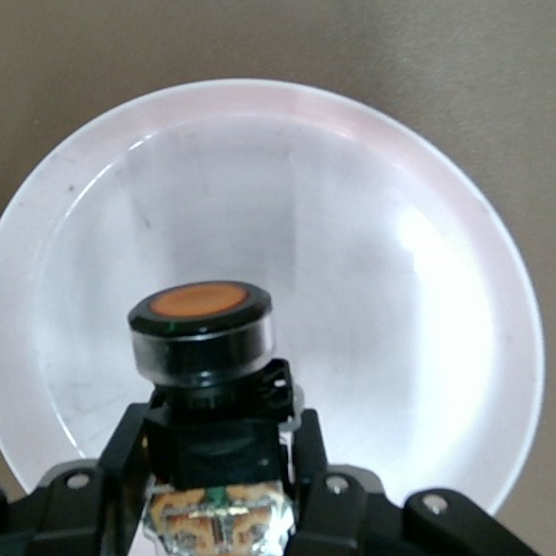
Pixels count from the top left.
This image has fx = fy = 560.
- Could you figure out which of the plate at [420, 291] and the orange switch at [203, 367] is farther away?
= plate
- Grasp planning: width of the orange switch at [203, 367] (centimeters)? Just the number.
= 3.3
